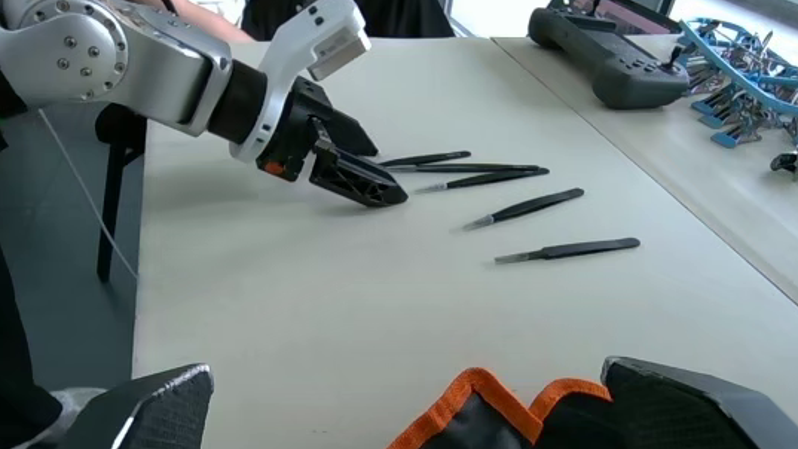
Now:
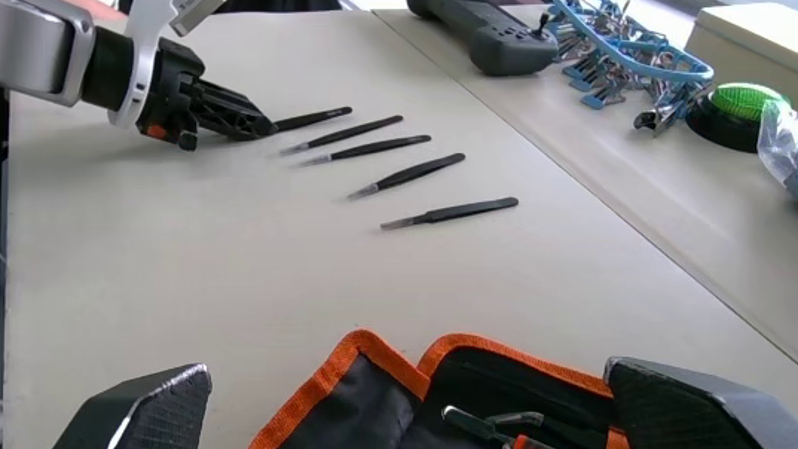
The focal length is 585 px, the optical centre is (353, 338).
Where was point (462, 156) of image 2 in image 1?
[581, 192]
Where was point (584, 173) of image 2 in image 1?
[713, 216]
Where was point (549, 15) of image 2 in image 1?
[680, 47]
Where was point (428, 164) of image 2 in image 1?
[546, 198]
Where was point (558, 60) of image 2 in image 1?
[687, 94]
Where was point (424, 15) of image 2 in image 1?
[546, 44]
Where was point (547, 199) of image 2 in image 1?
[670, 242]
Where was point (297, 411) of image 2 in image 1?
[410, 444]
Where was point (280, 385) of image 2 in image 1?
[390, 415]
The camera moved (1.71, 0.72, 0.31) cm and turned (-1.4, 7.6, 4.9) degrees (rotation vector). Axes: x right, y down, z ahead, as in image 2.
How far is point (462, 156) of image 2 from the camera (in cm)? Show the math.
Same point in image 1: (581, 192)
Lens distortion: small
Corrected for the turn = (581, 192) rotated by (1.4, -7.6, -4.9) degrees = (484, 168)
Shift in x = 484 - 462 = 22 px
Pixels from centre = 484 - 353 = 131 px
Depth = (focal length × move right - pixels from centre × move ahead) / shift = (585 × 1.71 - 131 × 0.31) / 22 = (1000.35 - 40.61) / 22 = 959.74 / 22 = 43.6 cm
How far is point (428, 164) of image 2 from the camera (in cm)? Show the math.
Same point in image 1: (546, 198)
Lens distortion: small
Corrected for the turn = (546, 198) rotated by (1.4, -7.6, -4.9) degrees = (451, 175)
Shift in x = 451 - 428 = 23 px
Pixels from centre = 451 - 353 = 98 px
Depth = (focal length × move right - pixels from centre × move ahead) / shift = (585 × 1.71 - 98 × 0.31) / 23 = (1000.35 - 30.38) / 23 = 969.97 / 23 = 42.2 cm
